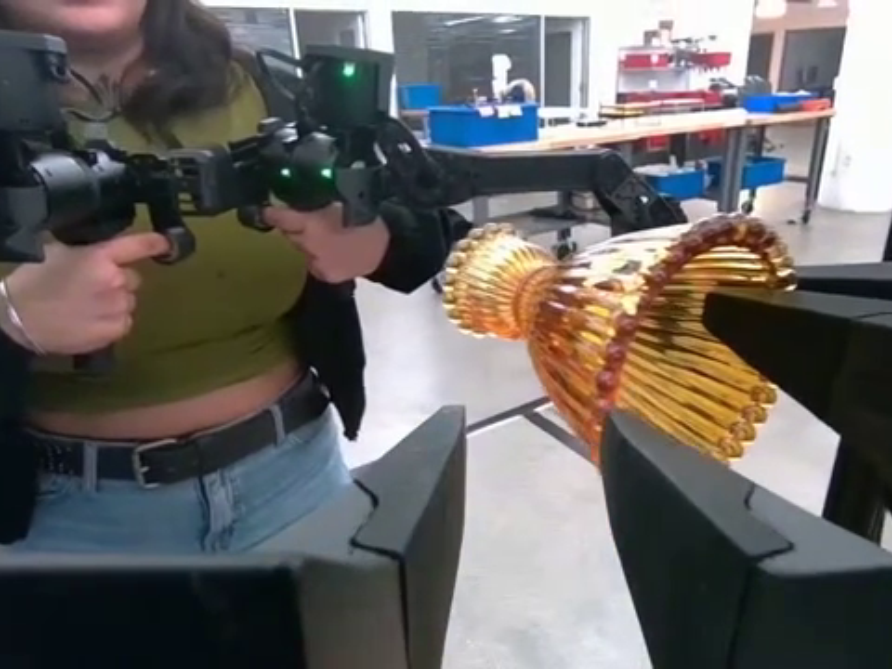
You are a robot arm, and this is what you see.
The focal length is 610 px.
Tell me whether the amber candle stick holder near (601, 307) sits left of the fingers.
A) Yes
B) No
B)

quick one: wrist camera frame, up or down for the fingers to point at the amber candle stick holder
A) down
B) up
B)

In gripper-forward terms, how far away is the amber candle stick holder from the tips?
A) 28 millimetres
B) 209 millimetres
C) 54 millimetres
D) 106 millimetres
A)

